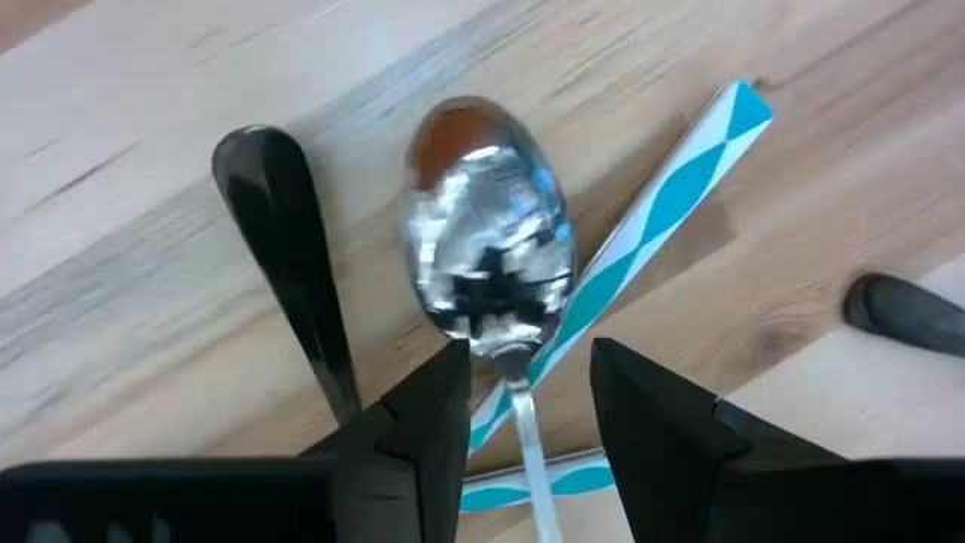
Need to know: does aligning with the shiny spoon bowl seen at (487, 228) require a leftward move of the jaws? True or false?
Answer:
true
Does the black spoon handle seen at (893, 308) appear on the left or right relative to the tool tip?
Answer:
right
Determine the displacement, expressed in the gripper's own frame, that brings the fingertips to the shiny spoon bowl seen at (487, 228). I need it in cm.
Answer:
left: 1, up: 3, forward: 1
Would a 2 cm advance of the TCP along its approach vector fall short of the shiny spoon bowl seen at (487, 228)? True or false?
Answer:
false
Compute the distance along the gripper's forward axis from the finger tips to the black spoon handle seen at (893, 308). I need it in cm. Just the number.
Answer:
4
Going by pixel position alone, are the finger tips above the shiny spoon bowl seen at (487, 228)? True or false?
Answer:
false
